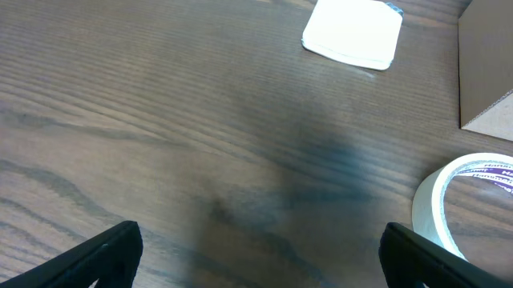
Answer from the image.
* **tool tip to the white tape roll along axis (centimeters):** 8
